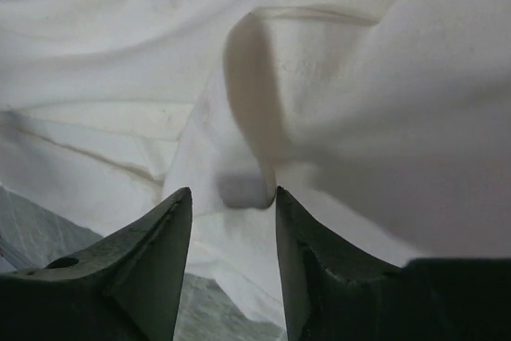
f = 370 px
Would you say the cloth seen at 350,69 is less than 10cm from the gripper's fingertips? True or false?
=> true
